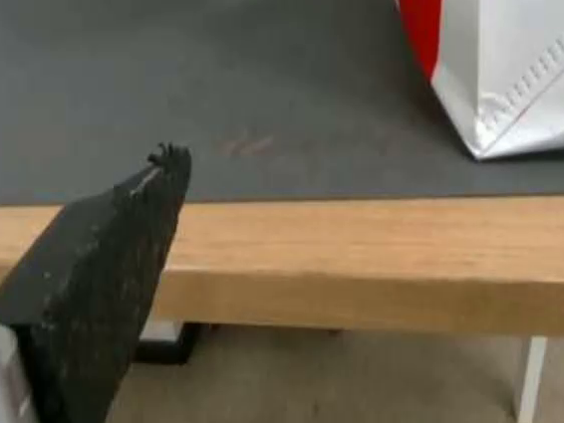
**I need to know if the surface at 97,374 is closer than 2 in to the camera. Return a boolean.**
False

**what depth is the surface at 525,348 at**
38.2 in.

**Next, the distance between the surface at 525,348 and the surface at 560,376.**
7.5 in.

**distance the surface at 245,388 and the surface at 276,246**
40.1 in.

**Distance of the surface at 559,145 from the lens?**
9.7 in.

**Camera-to-surface at 560,376 range?**
42.3 in.

**What's the distance to the surface at 44,323 from the camera position?**
3.0 in.

**which of the surface at 276,246 and the surface at 245,388 does the camera see from farther away**
The surface at 245,388.

